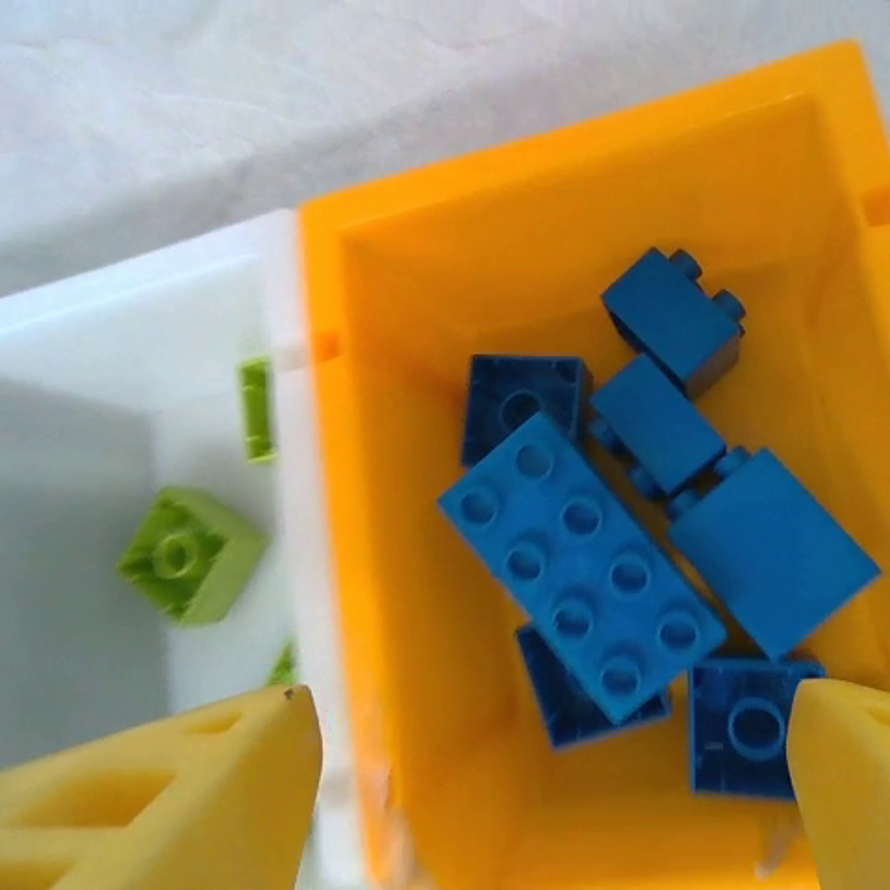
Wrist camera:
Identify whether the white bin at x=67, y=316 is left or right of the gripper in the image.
left
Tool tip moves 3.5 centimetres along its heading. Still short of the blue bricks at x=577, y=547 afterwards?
Yes.
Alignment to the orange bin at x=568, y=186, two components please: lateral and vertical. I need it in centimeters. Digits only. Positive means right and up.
[0, 5]
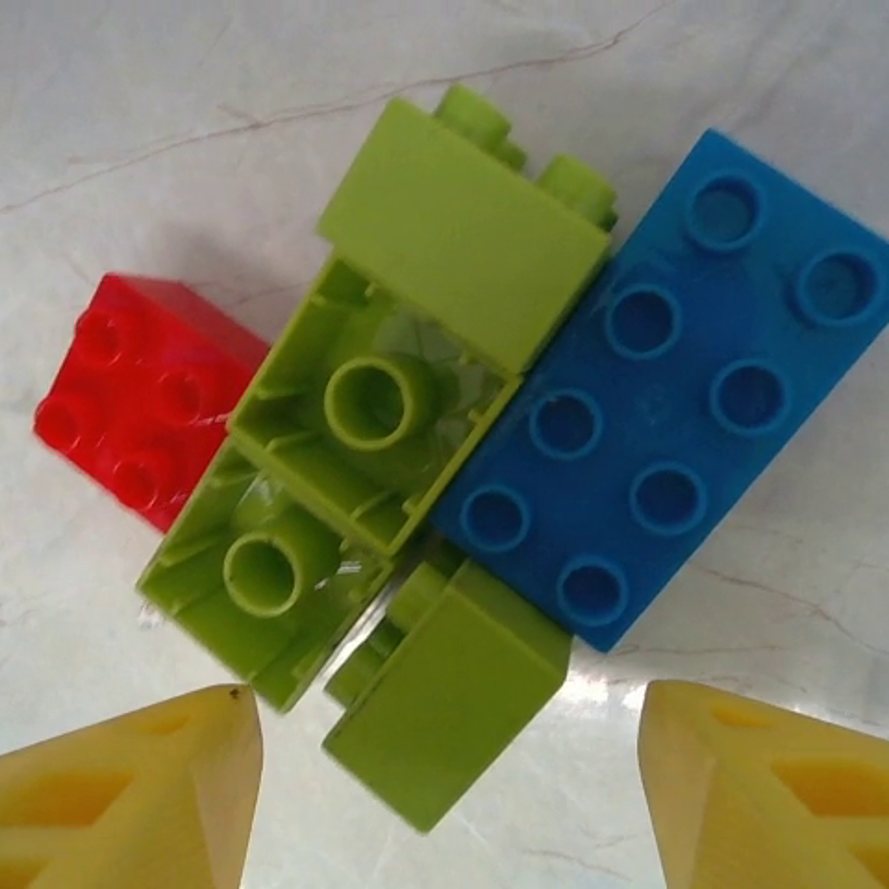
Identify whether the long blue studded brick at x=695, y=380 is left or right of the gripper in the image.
right
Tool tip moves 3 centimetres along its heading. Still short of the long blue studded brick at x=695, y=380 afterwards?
No.
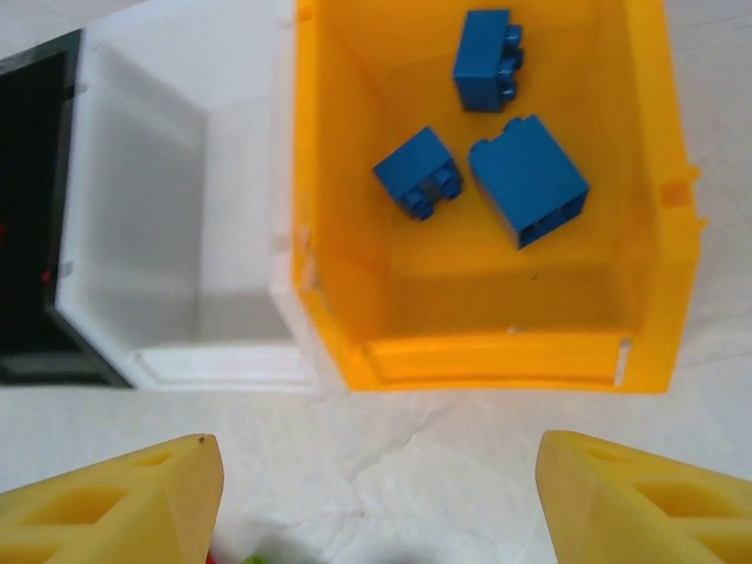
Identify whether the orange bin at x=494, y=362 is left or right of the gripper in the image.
right
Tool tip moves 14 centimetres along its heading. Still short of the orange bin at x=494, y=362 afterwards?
No.
